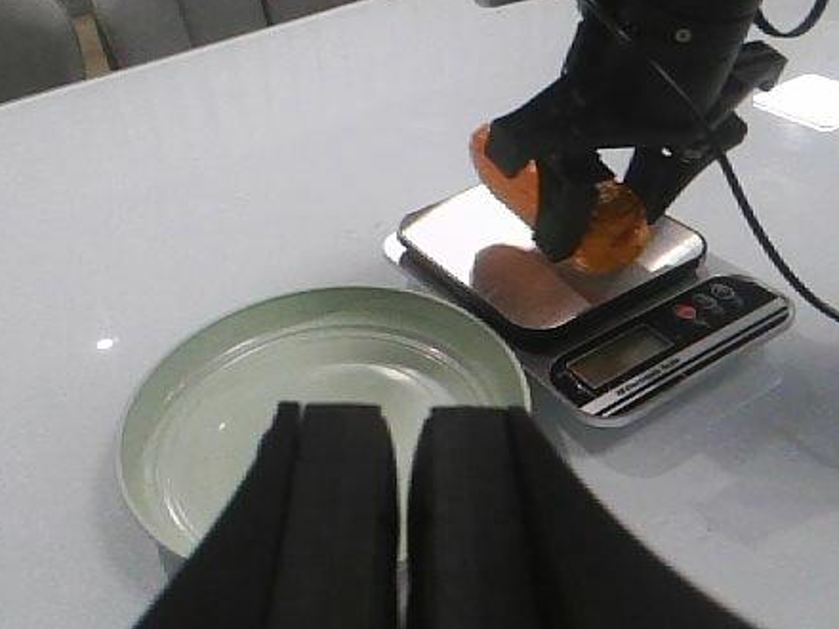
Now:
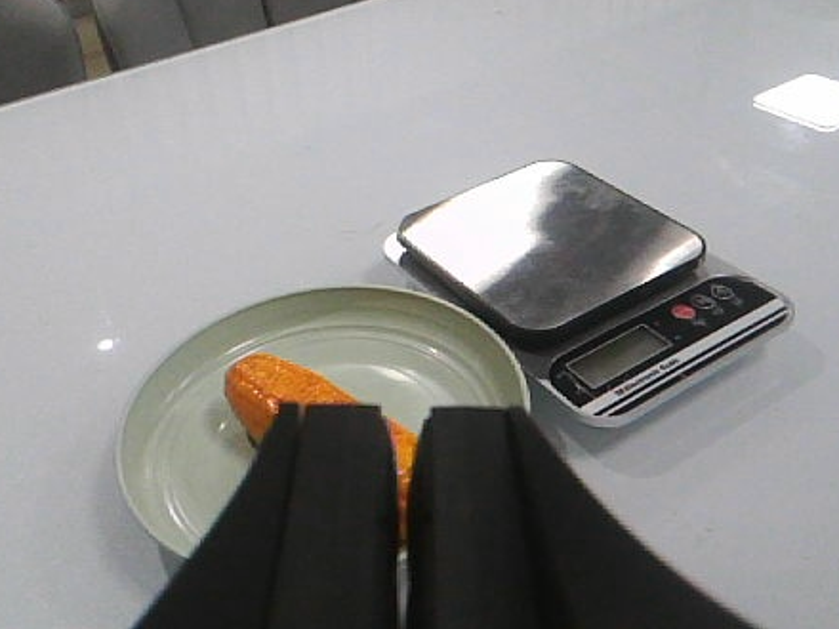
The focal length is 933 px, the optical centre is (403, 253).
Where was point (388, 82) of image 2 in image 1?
[387, 82]
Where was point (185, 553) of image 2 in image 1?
[186, 554]
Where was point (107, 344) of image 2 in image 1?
[106, 343]
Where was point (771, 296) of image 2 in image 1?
[772, 296]
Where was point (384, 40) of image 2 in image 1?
[383, 40]
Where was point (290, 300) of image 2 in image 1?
[290, 299]
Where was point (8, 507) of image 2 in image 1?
[7, 507]
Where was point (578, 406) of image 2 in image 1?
[579, 407]
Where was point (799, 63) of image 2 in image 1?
[799, 64]
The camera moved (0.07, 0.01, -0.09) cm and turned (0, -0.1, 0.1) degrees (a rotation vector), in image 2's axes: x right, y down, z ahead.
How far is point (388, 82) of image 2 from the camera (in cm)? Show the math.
Match in image 1: (387, 82)
Lens distortion: small
Corrected for the turn = (387, 82) rotated by (0, 0.1, -0.1) degrees = (388, 82)
Shift in x = 388 − 388 = 0 px, too small to triangulate
Depth ≈ 83.1 cm
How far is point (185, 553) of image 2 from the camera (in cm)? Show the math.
Match in image 1: (186, 554)
Lens distortion: small
Corrected for the turn = (186, 554) rotated by (0, 0.1, -0.1) degrees = (188, 554)
Shift in x = 188 − 185 = 3 px, too small to triangulate
Depth ≈ 38.9 cm
